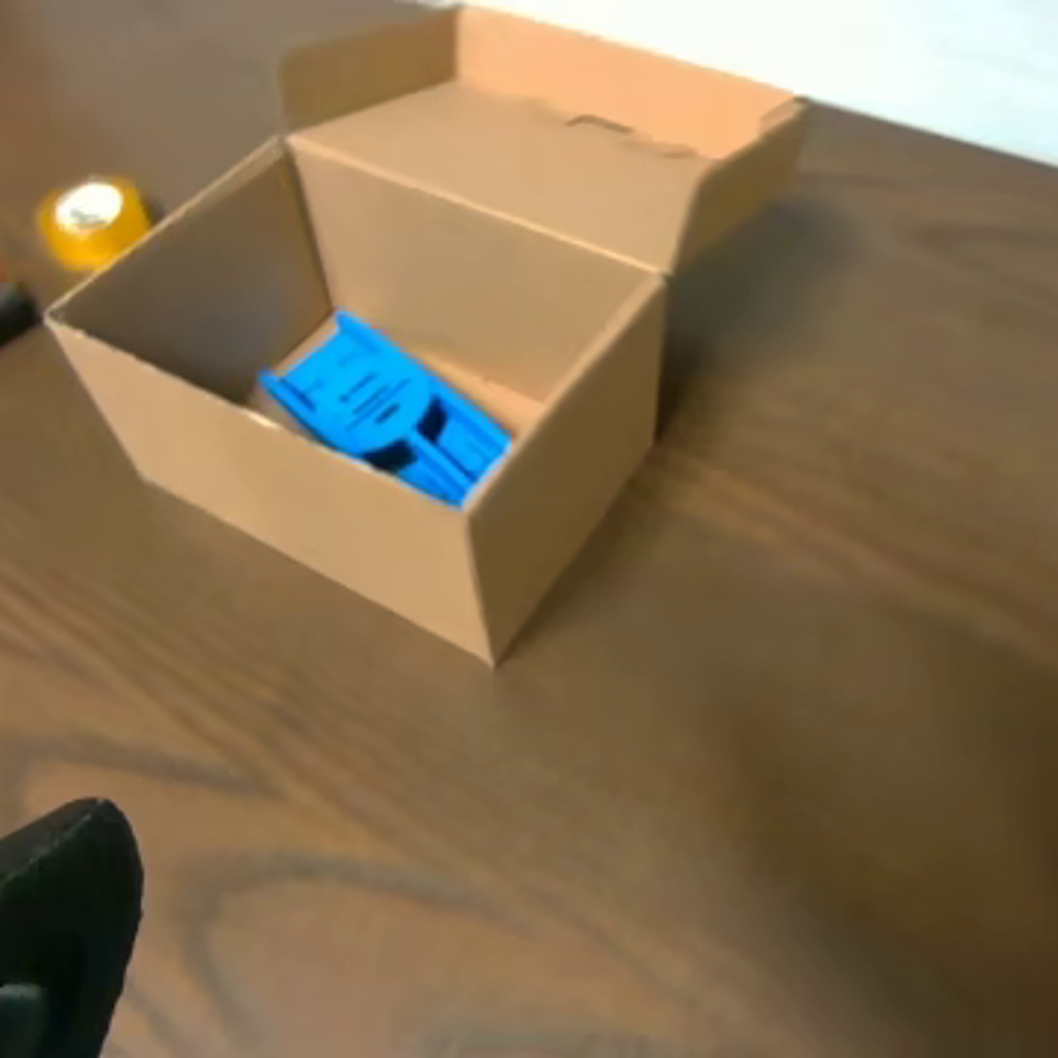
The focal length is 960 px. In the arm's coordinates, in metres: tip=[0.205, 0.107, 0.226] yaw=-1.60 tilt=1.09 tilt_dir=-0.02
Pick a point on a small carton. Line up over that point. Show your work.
Small carton: pixel (509, 163)
Where the gripper would land: below the image
Gap right in the image ≈ -0.045 m
Gap up in the image ≈ 0.359 m
Image right, in the arm's axes = (cos(yaw), sin(yaw)) = (cos(-1.60), sin(-1.60)) = (-0.029, -1.000)
Image up, in the arm's axes = (-sin(yaw), cos(yaw)) = (1.000, -0.029)
Move = gap right × image right + gap up × image up = -0.045 × (-0.029, -1.000) + 0.359 × (1.000, -0.029) = (0.360, 0.035) m
New position = tip + move = (0.205, 0.107) + (0.360, 0.035) = (0.565, 0.142) m
Length of the move = √(0.360² + 0.035²) = 0.362 m
Lined up before moving (within 0.02 m)? 0.362 ≥ 0.02, so no
